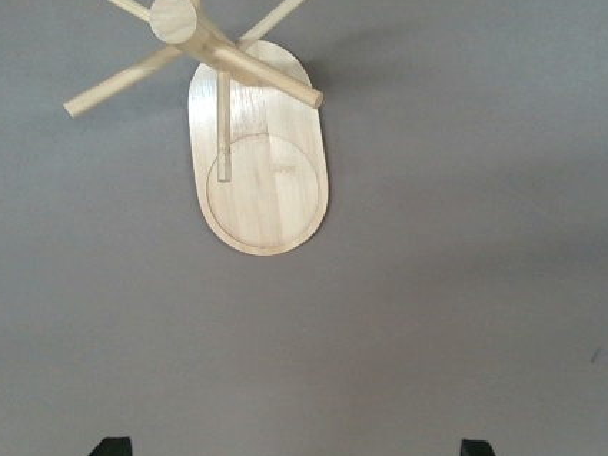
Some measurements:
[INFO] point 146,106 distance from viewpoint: 0.590 m
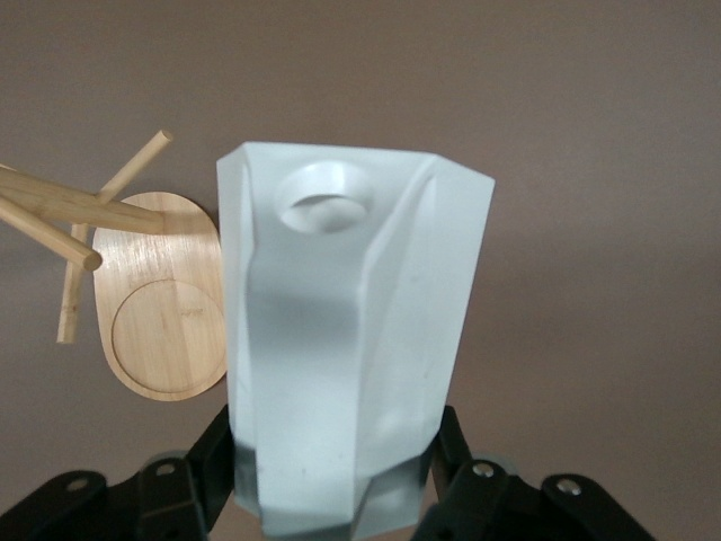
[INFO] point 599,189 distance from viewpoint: 0.508 m
